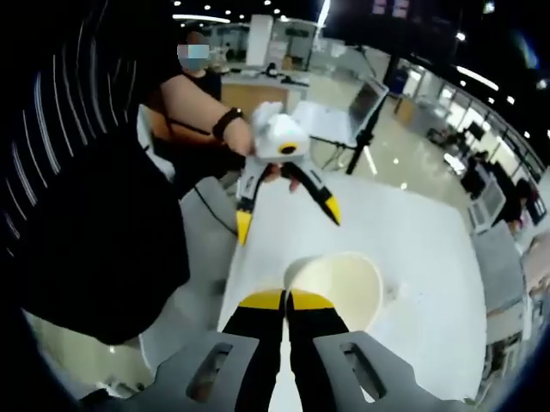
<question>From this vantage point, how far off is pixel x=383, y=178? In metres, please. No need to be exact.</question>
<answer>2.3 m</answer>
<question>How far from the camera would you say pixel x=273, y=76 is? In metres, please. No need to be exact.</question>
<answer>1.7 m</answer>
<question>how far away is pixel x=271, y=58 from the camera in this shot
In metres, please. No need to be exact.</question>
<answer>3.9 m</answer>
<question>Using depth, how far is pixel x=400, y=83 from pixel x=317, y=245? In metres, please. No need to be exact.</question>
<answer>6.1 m</answer>
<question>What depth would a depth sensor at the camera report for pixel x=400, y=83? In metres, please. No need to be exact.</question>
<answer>3.7 m</answer>
